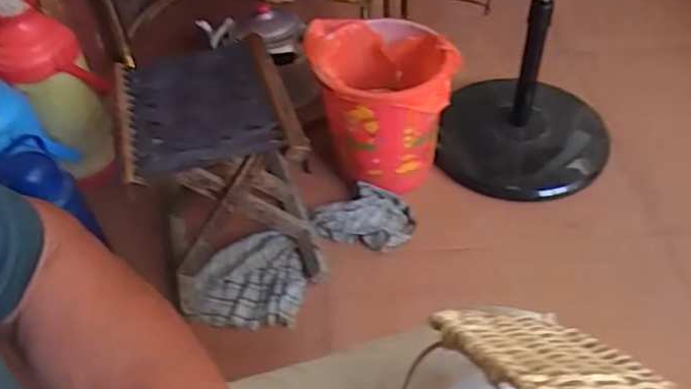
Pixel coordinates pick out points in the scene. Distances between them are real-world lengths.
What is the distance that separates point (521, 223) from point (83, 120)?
0.817m

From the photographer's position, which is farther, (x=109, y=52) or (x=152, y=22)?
(x=152, y=22)

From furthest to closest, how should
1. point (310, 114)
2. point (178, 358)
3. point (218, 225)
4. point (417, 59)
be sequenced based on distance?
point (310, 114), point (417, 59), point (218, 225), point (178, 358)

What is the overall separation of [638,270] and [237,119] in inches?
27.87

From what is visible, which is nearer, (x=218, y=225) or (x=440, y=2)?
(x=218, y=225)

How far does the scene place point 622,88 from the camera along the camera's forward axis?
62.14 inches

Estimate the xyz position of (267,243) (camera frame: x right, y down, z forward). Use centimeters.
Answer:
(-13.8, 8.7, 110.0)

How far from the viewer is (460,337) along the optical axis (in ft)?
1.042

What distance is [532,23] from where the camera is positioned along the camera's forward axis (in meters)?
1.096

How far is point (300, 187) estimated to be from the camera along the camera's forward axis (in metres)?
1.202

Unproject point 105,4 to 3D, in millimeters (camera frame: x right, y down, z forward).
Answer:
(-519, -411, 1353)

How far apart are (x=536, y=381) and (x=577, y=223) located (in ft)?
2.952

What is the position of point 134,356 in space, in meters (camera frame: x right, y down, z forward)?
(-0.121, 0.094, 0.364)

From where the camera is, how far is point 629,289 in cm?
101.9

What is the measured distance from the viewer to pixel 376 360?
454 mm

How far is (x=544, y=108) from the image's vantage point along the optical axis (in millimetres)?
1263

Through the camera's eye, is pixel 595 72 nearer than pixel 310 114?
No

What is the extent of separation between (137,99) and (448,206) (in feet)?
1.940

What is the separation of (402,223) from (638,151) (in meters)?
0.746

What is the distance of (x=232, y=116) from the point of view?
0.897 meters

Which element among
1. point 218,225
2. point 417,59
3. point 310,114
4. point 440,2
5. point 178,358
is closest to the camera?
point 178,358

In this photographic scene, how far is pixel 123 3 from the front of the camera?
142.9cm

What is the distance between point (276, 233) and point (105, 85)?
0.417 m
